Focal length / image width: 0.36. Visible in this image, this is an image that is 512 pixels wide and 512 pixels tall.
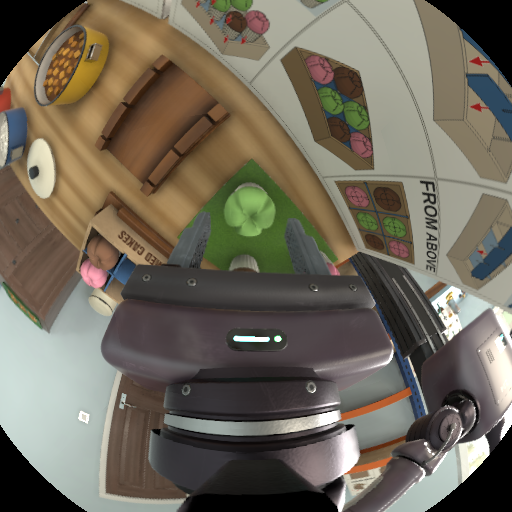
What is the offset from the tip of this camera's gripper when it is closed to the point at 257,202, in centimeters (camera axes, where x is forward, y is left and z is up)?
(-0.2, -0.8, 2.0)

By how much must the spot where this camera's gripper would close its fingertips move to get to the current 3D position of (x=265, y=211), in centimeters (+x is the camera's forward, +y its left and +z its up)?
(0.4, -1.5, 1.3)

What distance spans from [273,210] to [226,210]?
4.5 centimetres

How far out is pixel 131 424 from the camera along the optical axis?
830 millimetres

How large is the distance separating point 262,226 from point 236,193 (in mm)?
40

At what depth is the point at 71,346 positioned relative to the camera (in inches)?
32.61

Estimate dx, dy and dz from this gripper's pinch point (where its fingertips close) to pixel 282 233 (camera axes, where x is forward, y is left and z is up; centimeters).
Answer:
(8.9, -4.3, 0.3)

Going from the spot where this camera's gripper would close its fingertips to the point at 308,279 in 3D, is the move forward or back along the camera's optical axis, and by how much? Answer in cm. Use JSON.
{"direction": "back", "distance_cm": 8.3}

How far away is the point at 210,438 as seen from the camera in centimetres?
2.6

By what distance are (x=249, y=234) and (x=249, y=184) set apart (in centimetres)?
5.7

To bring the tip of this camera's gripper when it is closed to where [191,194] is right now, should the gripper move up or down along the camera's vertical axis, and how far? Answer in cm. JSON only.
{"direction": "up", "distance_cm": 5.0}

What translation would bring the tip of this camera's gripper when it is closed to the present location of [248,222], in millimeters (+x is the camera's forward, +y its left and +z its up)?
(12, 1, 4)

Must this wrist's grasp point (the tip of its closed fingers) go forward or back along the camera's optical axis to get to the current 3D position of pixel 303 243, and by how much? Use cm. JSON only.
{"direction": "back", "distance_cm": 3.5}

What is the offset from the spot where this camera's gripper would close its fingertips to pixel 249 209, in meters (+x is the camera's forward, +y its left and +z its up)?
(0.002, -0.001, 0.014)

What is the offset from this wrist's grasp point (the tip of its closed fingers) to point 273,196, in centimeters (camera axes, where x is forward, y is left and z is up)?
(5.6, -2.8, 4.5)

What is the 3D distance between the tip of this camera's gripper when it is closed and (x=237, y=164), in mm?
86

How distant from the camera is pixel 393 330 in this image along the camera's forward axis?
0.511 m

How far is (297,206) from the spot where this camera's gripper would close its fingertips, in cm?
9.9

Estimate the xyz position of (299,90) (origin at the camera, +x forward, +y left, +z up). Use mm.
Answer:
(108, -36, 139)

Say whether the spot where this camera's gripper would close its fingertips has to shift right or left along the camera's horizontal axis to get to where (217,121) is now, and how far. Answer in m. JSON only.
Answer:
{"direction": "left", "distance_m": 0.033}
